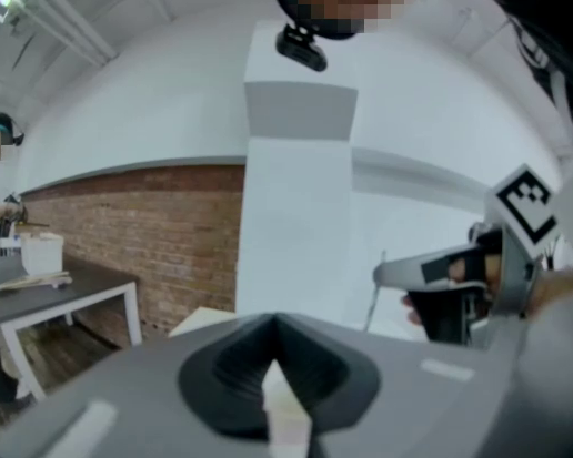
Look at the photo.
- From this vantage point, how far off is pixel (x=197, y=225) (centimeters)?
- roughly 78.3 cm
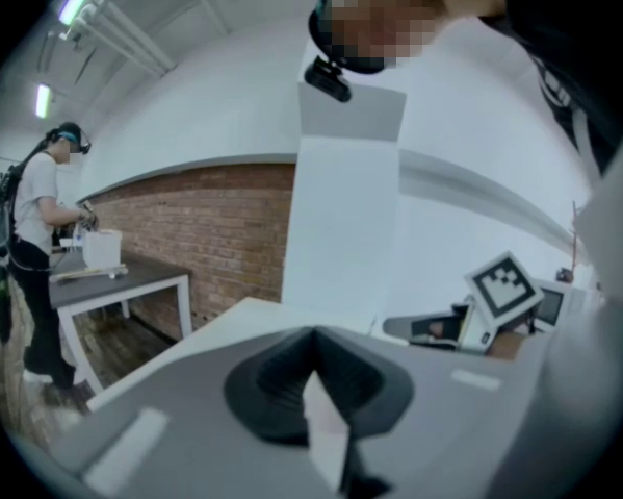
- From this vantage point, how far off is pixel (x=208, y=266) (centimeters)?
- roughly 85.2 cm
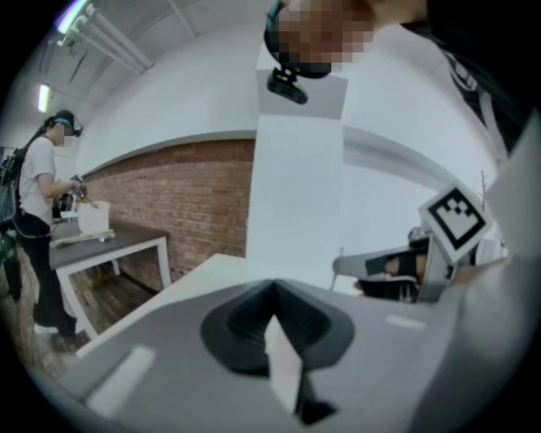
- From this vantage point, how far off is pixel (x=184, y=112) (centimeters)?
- roughly 60.7 cm
